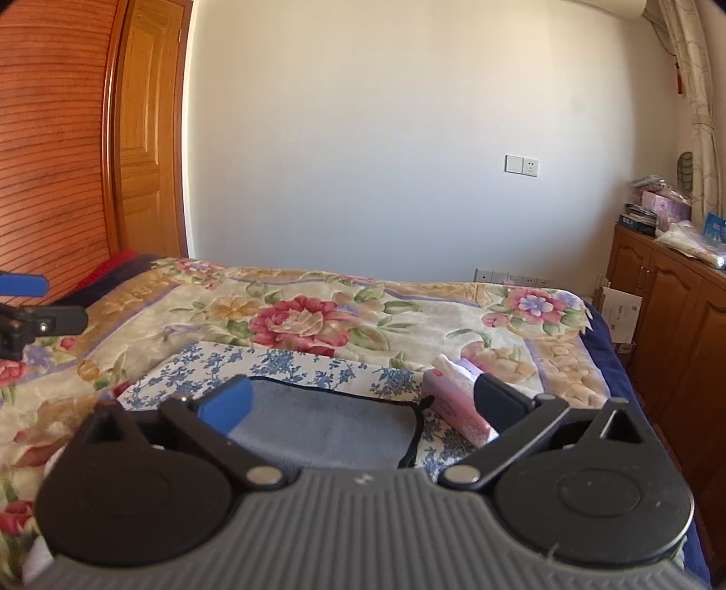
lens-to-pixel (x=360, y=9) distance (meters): 1.27
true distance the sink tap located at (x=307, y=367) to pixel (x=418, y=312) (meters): not in view
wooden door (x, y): (x=145, y=136)
